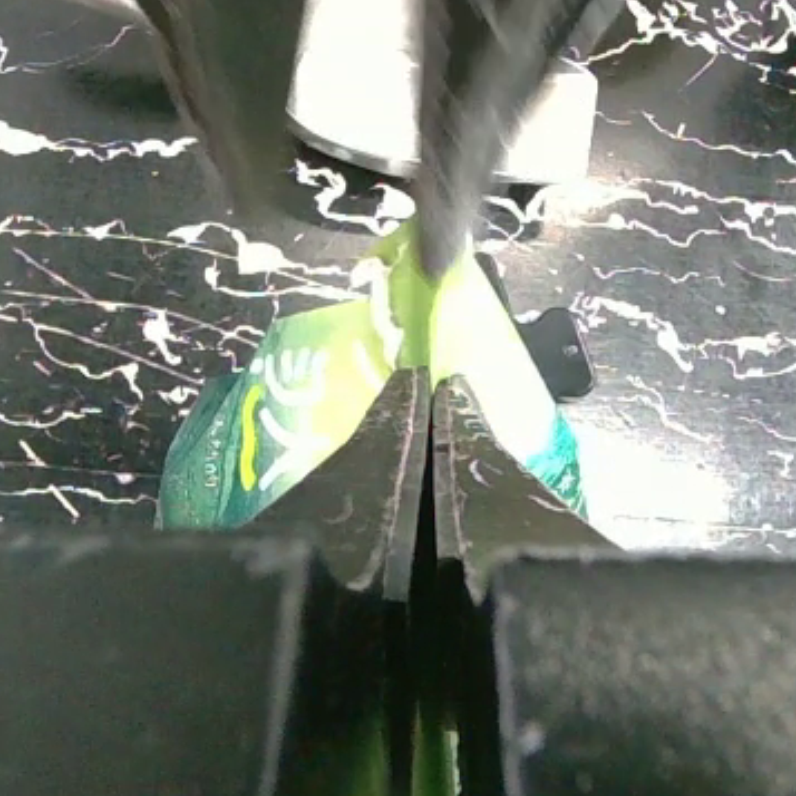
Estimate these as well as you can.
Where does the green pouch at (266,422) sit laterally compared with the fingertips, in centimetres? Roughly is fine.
4 cm left

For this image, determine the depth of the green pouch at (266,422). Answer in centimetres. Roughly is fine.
~19 cm

